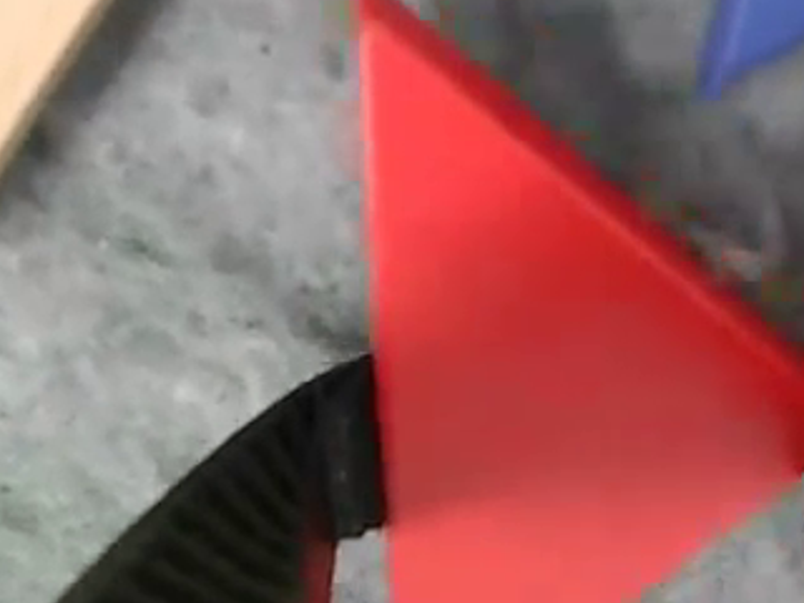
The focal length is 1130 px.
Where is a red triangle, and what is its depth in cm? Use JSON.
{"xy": [589, 410], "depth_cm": 10.7}
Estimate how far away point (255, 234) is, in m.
0.11
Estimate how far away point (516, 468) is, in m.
0.11
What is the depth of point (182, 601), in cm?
8.8
